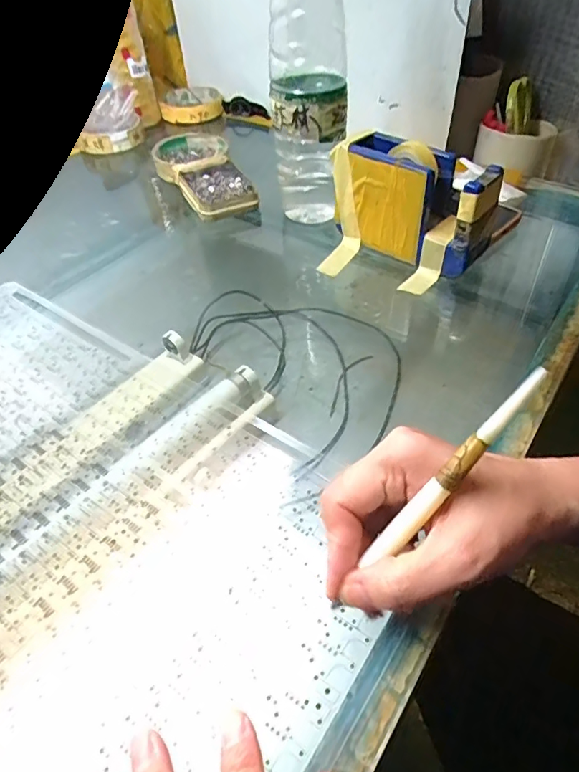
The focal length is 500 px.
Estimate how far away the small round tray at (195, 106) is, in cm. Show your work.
Edge pixels: (159, 107), (222, 105)
Physical size: about 8.9 cm
Size in pixels = sqrt((222 - 159)^2 + (107 - 105)^2) = 63 px
Depth = focal length * physical size / size in pixels = 500 * 8.9 / 63 = 70.6 cm
